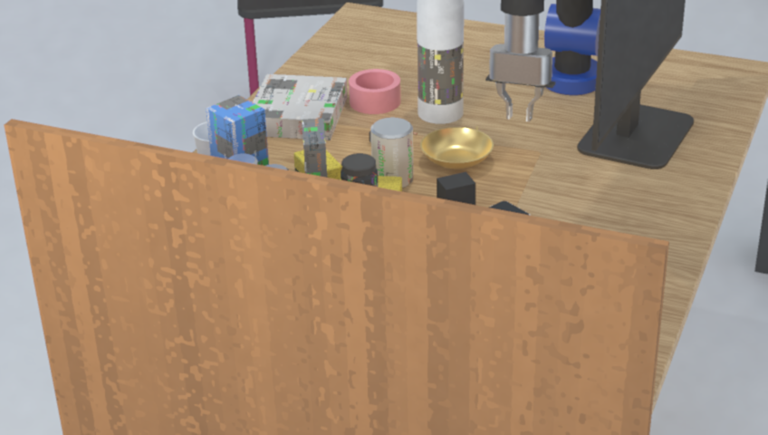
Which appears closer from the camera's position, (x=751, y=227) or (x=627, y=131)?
(x=627, y=131)

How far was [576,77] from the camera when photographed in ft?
9.05

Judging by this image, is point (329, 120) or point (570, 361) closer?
point (570, 361)

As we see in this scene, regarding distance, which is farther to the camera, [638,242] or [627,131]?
[627,131]

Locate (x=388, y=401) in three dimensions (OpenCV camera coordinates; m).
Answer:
(0.007, 0.271, 2.054)

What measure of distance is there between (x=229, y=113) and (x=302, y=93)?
39.5 cm

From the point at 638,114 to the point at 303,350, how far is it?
0.91 meters

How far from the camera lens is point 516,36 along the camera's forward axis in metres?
2.27

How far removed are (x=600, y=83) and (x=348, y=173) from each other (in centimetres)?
44.3

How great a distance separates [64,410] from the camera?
2348 mm

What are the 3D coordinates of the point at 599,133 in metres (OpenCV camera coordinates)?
(0.365, -0.142, 2.373)

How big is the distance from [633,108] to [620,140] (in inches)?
2.47

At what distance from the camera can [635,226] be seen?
2360mm

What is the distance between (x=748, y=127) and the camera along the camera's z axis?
2.64 m

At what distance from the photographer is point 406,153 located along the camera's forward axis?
2445 mm

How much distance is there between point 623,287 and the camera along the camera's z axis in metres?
1.79

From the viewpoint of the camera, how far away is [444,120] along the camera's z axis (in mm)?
2681

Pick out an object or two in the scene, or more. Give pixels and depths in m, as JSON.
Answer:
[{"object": "bowl", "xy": [456, 147], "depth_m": 2.592}, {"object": "block", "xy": [456, 188], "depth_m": 2.369}]
